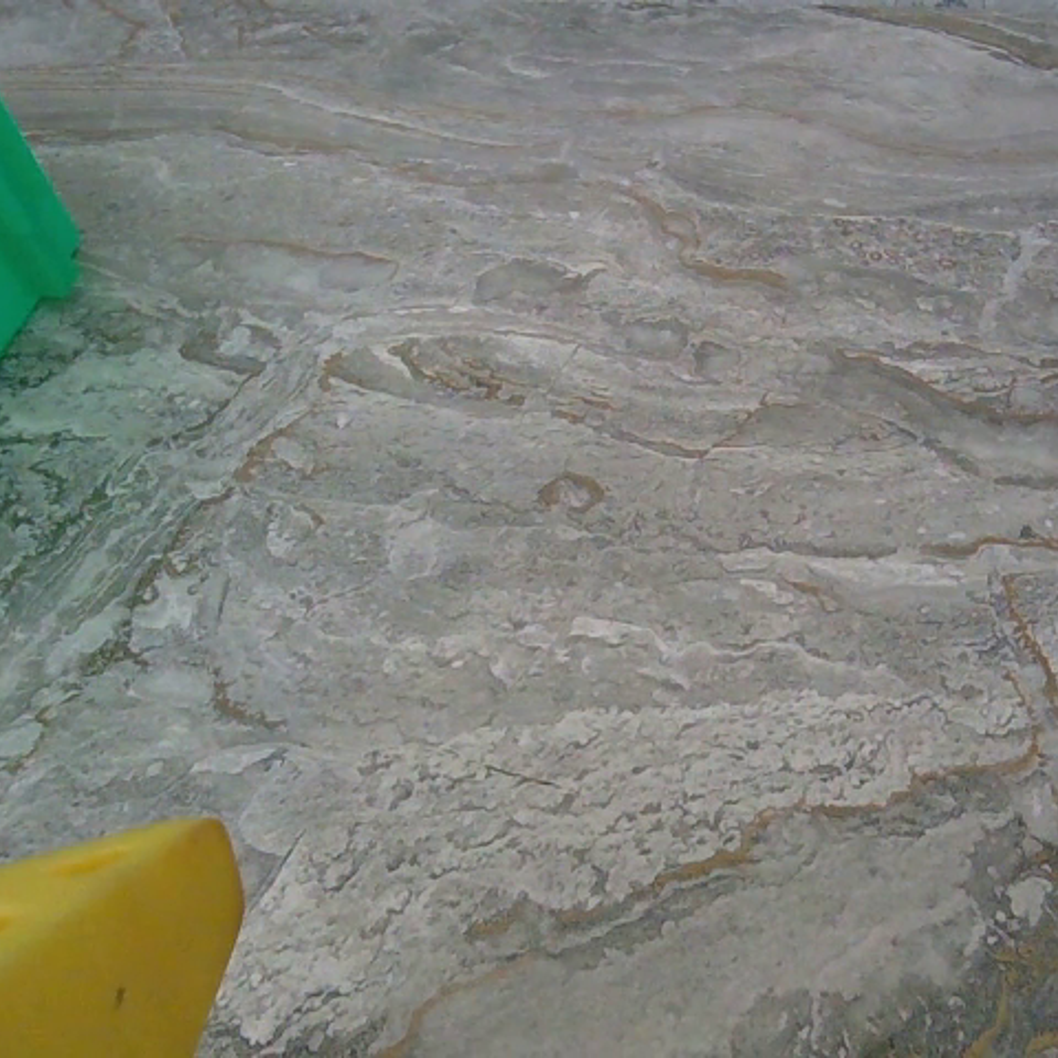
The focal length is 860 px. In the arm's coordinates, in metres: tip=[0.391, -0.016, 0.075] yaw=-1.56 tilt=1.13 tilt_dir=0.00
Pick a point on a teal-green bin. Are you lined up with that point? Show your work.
Teal-green bin: pixel (14, 241)
Where the gripper would land if lowered vertically: (658, 978)
Gap right in the image: about -0.160 m
Gap up in the image: about 0.164 m
Image right, in the arm's axes = (cos(yaw), sin(yaw)) = (cos(-1.56), sin(-1.56)) = (0.011, -1.000)
Image up, in the arm's axes = (-sin(yaw), cos(yaw)) = (1.000, 0.011)
Move = gap right * image right + gap up * image up = -0.160 * (0.011, -1.000) + 0.164 * (1.000, 0.011) = (0.162, 0.162) m
New position = tip + move = (0.391, -0.016) + (0.162, 0.162) = (0.553, 0.146) m
Length of the move = sqrt(0.162^2 + 0.162^2) = 0.229 m
Lined up (within 0.02 m)? 0.229 >= 0.02, so no
